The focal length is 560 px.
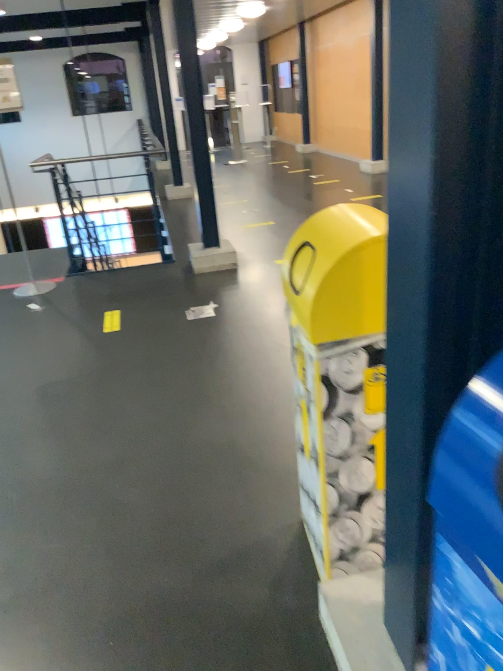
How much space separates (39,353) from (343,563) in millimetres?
2510

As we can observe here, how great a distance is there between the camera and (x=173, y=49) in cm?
443

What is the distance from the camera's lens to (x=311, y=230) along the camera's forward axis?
5.04ft

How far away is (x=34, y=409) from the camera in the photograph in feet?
9.32

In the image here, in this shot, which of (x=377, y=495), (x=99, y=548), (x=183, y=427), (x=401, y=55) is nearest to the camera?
(x=401, y=55)

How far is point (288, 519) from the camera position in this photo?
1.94 m

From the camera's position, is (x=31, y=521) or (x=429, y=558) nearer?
(x=429, y=558)

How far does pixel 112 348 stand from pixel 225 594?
207 centimetres

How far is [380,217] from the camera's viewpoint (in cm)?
126

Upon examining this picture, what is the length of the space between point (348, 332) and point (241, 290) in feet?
9.82

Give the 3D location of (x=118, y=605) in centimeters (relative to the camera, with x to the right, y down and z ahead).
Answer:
(-39, 83, 167)

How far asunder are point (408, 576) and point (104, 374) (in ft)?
7.47

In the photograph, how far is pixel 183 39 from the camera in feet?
14.5

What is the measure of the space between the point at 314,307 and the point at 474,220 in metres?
0.56

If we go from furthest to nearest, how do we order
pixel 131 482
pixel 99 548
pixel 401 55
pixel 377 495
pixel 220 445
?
pixel 220 445, pixel 131 482, pixel 99 548, pixel 377 495, pixel 401 55

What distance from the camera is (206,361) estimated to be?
3.19 metres

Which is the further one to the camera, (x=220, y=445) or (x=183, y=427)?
(x=183, y=427)

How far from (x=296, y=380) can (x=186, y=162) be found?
3.49 m

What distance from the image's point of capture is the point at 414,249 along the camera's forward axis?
925 millimetres

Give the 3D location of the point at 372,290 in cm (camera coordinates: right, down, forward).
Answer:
(25, -8, 113)

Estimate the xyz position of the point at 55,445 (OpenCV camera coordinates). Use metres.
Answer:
(-0.88, 0.53, 2.51)

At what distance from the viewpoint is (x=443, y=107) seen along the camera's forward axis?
2.81 feet

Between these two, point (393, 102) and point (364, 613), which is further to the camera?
point (364, 613)
